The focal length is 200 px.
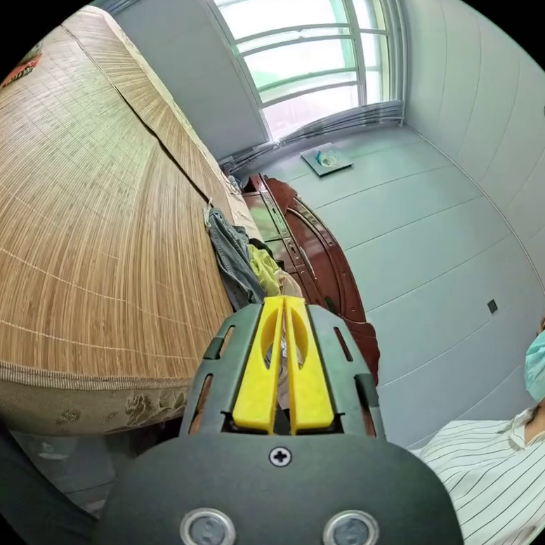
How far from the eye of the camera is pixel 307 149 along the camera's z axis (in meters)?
2.782

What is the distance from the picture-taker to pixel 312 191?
2419 mm

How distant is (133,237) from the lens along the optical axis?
0.337 m

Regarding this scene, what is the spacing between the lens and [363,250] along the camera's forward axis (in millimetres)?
1917

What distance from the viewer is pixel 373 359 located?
1.384 meters

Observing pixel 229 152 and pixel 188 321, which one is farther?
pixel 229 152

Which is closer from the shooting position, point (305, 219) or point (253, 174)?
point (305, 219)

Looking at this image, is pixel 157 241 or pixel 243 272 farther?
pixel 243 272

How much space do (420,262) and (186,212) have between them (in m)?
2.072

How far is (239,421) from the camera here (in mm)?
55

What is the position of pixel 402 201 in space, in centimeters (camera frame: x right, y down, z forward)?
(153.6, -91.0, 201.8)

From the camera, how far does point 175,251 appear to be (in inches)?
19.08

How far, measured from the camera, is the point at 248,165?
9.083 ft

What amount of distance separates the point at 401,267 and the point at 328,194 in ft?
4.016

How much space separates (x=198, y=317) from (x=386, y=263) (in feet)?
6.206

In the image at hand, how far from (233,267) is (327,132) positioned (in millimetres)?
2982

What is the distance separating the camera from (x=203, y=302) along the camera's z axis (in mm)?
508

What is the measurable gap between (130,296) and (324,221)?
2.159m

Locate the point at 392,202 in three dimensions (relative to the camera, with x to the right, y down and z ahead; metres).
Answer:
(1.396, -0.875, 2.047)

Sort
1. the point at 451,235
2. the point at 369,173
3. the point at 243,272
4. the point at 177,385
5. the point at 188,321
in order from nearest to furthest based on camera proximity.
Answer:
the point at 177,385
the point at 188,321
the point at 243,272
the point at 451,235
the point at 369,173

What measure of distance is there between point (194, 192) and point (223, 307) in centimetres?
57.4

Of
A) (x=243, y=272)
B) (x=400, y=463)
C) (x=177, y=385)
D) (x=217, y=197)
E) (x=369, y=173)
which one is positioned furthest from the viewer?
(x=369, y=173)

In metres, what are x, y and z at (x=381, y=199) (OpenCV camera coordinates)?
(1.282, -0.908, 2.100)
